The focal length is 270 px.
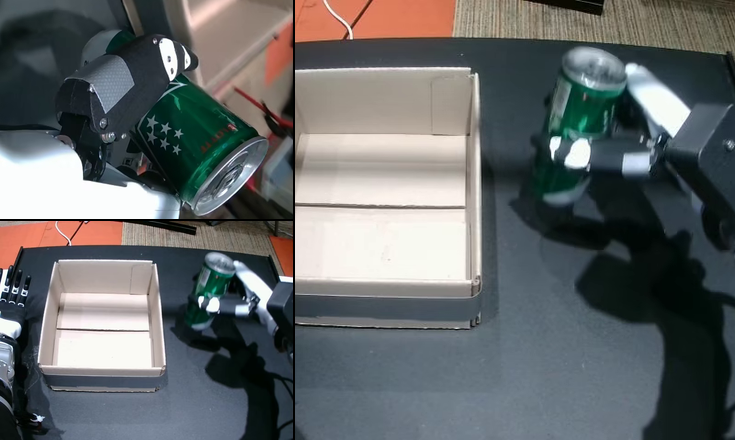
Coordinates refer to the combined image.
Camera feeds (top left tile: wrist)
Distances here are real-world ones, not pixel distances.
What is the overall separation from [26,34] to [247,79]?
2.31 m

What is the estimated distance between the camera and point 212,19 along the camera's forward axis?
0.37m

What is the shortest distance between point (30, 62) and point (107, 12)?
0.09 metres

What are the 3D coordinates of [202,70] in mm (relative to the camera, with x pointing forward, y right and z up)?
(305, 64, 45)

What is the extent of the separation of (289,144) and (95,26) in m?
1.79

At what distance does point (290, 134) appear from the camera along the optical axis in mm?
1772

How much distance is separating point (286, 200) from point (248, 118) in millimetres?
2365

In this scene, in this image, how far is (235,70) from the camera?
31.2cm

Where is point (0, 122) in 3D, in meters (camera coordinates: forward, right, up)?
(0.257, -0.140, -0.012)

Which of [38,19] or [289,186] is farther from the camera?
[289,186]

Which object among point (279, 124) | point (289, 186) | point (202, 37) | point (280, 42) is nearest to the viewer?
point (202, 37)

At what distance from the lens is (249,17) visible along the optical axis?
0.35 metres

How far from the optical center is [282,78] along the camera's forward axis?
2901mm

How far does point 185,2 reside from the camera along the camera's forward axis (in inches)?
8.18

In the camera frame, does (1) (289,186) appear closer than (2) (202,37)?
No

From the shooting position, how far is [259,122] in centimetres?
300.0

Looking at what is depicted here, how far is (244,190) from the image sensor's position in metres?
2.21
